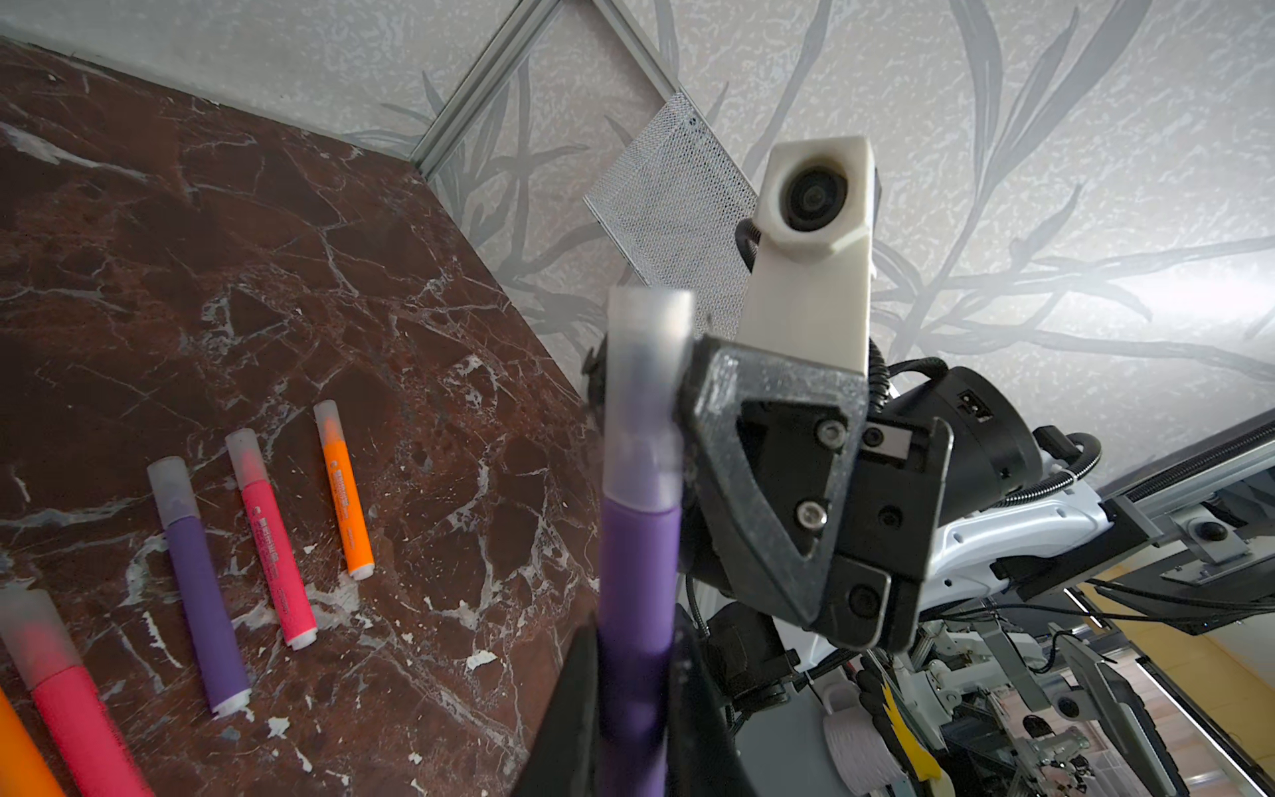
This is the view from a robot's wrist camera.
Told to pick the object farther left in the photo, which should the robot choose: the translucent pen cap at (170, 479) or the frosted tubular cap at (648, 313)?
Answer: the translucent pen cap
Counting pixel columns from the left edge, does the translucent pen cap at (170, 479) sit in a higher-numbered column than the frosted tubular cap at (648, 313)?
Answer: no
